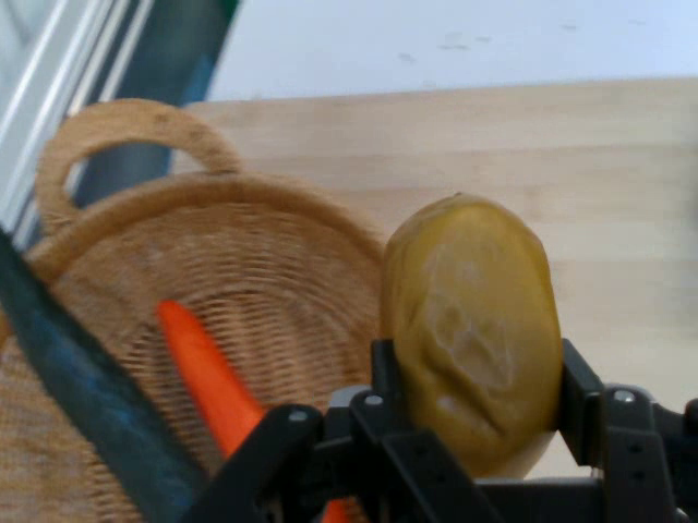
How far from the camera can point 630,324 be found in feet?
1.200

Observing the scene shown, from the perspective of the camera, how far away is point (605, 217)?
390 millimetres

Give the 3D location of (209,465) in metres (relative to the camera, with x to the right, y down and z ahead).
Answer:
(-0.078, 0.114, 0.369)

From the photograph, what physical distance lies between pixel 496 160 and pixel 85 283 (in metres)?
0.257

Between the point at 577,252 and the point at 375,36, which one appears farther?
the point at 375,36

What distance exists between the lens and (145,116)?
0.318 meters

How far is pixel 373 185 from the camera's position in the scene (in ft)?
1.394

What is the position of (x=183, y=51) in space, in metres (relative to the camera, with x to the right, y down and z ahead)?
(-0.138, -0.175, 0.553)

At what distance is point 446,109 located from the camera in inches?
17.09

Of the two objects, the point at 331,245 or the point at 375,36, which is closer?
the point at 331,245

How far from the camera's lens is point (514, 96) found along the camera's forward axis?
1.404 ft

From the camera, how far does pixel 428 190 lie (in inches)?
16.41

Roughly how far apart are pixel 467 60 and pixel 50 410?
13.80 inches

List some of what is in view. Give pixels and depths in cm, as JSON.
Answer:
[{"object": "cucumber", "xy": [93, 398], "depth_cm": 32.1}, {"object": "potato", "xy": [471, 327], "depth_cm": 16.0}]

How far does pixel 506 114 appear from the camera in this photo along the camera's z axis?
1.393 ft

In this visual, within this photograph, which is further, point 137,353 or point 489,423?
point 137,353

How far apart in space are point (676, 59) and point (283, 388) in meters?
0.328

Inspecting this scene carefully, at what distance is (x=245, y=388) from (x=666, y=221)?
0.838 feet
